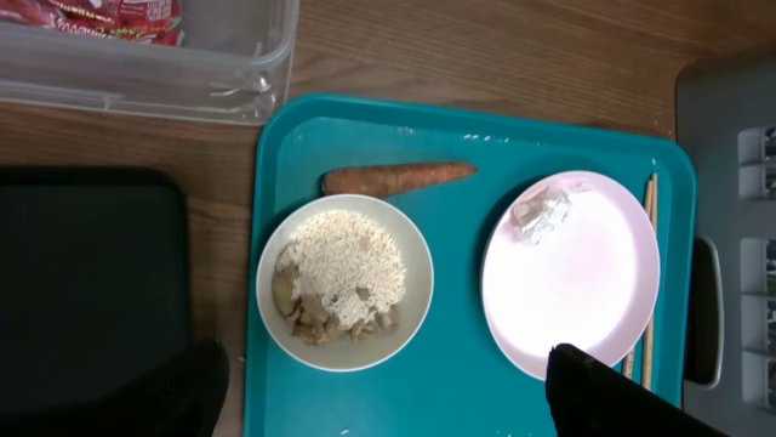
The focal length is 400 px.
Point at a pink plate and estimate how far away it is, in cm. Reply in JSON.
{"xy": [570, 285], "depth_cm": 36.2}
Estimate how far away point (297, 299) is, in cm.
27.8
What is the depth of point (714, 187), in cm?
36.8
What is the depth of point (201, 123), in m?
0.281
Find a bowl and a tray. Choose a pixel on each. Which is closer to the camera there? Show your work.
Bowl: pixel (343, 356), depth: about 27.4 cm
Tray: pixel (449, 389), depth: about 33.7 cm
Depths: 27.4 < 33.7
Closer: bowl
